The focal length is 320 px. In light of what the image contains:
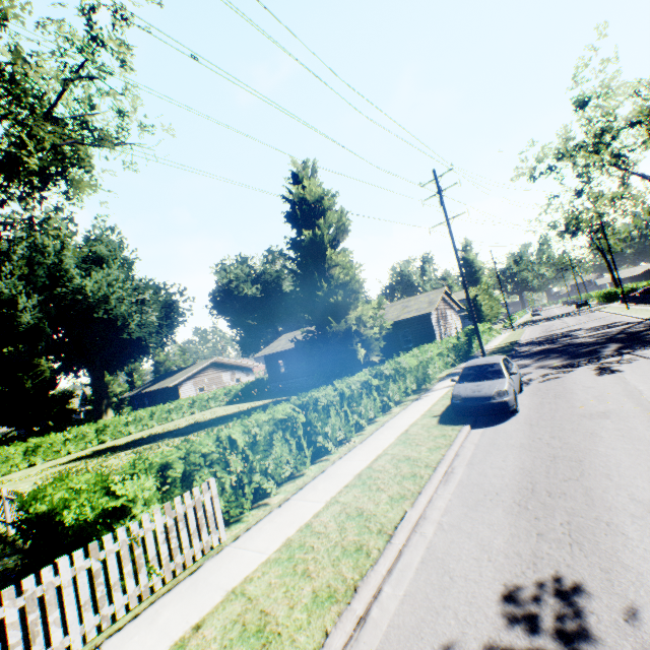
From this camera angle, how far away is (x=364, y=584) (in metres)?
4.45

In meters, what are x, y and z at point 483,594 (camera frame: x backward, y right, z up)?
(-3.97, 1.94, -3.30)

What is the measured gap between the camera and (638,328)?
72.3 ft

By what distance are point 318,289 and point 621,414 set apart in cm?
2252

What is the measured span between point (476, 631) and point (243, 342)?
60.1 meters

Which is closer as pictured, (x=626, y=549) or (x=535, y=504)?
(x=626, y=549)

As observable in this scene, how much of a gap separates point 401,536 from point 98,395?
4603 centimetres

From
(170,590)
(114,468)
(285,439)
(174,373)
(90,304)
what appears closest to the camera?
(170,590)

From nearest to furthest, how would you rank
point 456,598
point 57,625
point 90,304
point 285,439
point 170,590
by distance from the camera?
point 456,598, point 57,625, point 170,590, point 285,439, point 90,304

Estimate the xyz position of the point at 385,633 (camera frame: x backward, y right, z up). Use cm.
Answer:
(-377, 70, -358)

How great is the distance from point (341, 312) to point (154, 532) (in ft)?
75.2

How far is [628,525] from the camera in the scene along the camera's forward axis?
4.53 meters

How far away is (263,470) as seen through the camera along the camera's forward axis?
8281 mm

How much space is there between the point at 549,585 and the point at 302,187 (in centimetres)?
3047

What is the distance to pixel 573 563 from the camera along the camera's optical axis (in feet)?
13.5

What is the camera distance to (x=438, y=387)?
17.3 meters

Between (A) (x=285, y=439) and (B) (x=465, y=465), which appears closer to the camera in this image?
(B) (x=465, y=465)

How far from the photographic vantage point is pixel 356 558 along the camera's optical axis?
5.03 metres

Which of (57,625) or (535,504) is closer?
(57,625)

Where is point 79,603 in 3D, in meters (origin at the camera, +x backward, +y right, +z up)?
(-5.70, -4.30, -4.89)

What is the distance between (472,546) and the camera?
4848 millimetres

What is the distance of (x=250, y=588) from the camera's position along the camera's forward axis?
4902mm

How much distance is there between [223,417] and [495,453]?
71.3 ft
